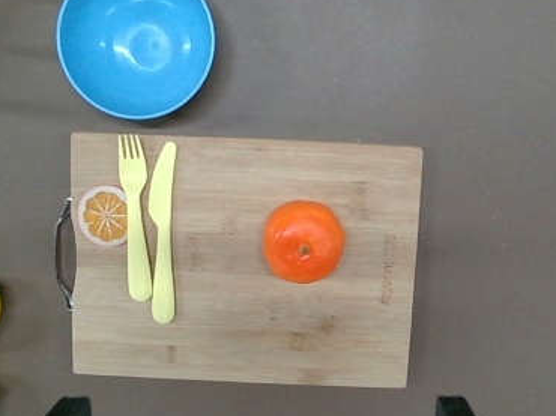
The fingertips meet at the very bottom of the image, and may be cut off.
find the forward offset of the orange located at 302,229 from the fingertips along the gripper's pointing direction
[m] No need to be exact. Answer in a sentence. Counting only the direction the gripper points, the orange located at 302,229 is ahead of the jaw tips by 0.34 meters.
